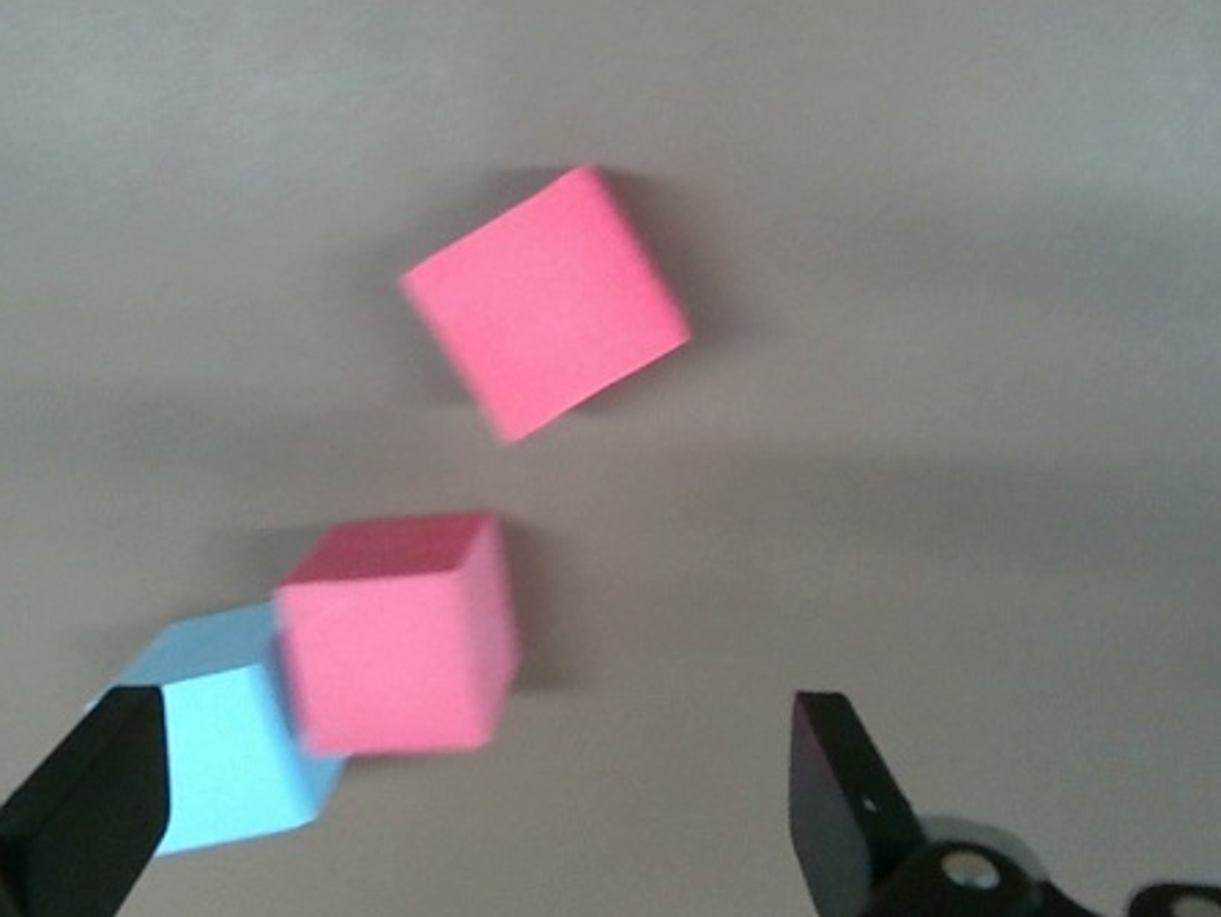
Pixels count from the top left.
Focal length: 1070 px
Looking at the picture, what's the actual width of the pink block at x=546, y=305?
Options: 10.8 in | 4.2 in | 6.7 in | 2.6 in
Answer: 2.6 in
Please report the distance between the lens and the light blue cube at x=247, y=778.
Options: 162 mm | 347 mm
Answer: 347 mm
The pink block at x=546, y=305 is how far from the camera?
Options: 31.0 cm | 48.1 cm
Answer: 31.0 cm
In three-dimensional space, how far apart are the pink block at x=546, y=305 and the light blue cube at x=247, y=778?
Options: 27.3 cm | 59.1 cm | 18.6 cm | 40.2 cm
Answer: 18.6 cm
